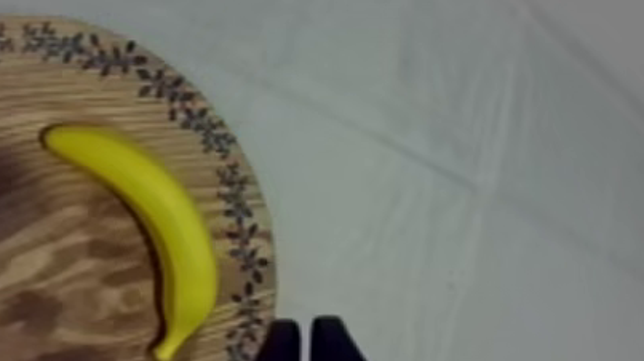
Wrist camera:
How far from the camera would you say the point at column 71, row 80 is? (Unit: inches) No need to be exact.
Its depth is about 14 inches.
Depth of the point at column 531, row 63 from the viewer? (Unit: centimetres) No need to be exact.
Looks like 62 centimetres.
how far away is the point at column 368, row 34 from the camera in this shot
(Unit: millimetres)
498 millimetres, roughly.
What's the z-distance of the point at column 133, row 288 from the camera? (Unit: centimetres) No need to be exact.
I'd estimate 37 centimetres.
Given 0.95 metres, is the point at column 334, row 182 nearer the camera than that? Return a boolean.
True
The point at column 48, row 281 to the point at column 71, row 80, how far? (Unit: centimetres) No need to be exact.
They're about 12 centimetres apart.
